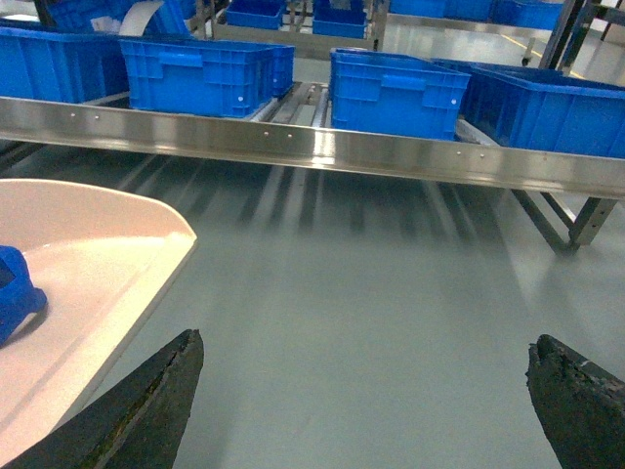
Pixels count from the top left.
* **lateral correction for the rounded beige plastic scoop-like tray:** left
* **forward gripper travel left to the rounded beige plastic scoop-like tray (millimetres):** 172
